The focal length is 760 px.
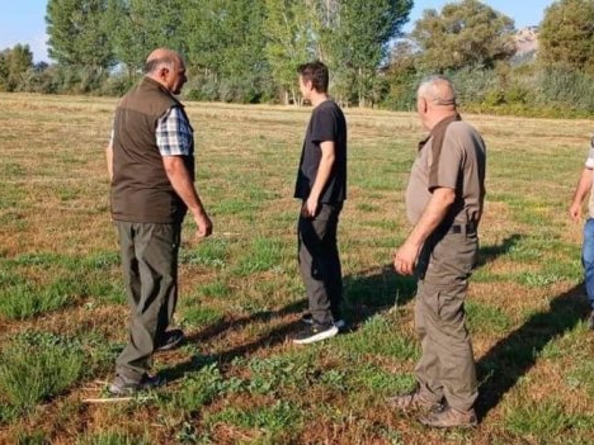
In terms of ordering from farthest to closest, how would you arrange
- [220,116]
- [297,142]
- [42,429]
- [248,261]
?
1. [220,116]
2. [297,142]
3. [248,261]
4. [42,429]

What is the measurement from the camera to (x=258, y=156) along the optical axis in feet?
73.6

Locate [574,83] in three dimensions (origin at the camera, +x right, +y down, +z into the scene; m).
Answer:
(21.93, -11.04, 60.04)

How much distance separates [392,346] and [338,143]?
1654 mm

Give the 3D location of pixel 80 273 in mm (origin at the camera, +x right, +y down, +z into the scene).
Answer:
(-2292, 538, 7985)

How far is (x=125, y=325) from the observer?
6.36 meters

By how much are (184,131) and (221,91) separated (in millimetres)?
75744

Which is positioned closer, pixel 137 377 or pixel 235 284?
pixel 137 377

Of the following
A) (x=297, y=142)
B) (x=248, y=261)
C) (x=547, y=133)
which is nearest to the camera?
(x=248, y=261)

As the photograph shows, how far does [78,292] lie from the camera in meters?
7.22

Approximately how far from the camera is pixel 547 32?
224ft

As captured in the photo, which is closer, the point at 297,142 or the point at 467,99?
the point at 297,142

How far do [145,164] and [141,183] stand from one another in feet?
0.41

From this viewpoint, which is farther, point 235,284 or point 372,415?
point 235,284

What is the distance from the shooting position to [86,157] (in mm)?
20350

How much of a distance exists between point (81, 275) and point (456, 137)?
4925 mm

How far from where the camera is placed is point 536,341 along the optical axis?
20.7 ft

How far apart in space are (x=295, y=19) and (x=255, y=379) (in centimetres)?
7394

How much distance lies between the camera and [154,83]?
4.73 m

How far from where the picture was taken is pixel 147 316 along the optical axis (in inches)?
192

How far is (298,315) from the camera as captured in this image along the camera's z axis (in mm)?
6907

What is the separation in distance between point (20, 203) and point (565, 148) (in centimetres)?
2182

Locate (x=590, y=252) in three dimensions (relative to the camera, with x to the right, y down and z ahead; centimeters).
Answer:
(269, 28, 696)
